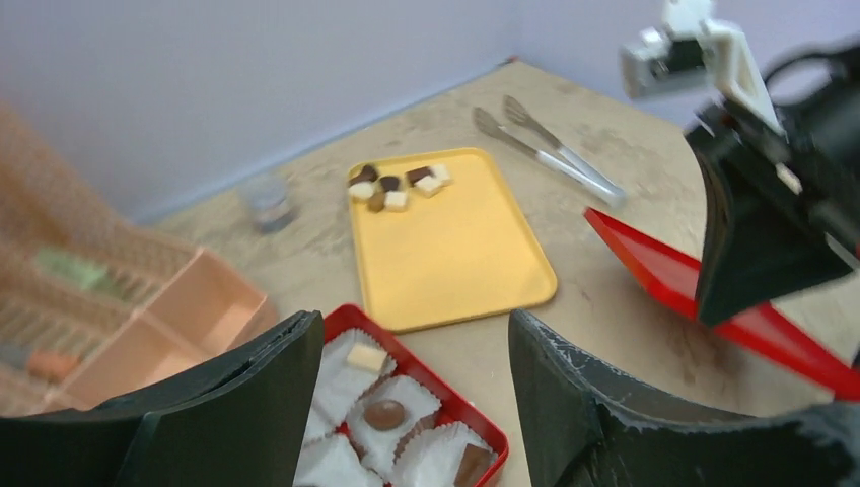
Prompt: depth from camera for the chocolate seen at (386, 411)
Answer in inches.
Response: ~15.3 in

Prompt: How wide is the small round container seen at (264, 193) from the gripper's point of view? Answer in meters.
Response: ~0.051 m

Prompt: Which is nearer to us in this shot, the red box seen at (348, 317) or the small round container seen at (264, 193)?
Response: the red box

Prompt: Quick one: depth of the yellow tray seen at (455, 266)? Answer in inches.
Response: ~20.8 in

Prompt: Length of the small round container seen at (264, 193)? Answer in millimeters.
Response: ~73 mm

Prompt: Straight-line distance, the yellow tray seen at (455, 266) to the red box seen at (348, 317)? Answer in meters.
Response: ~0.156 m

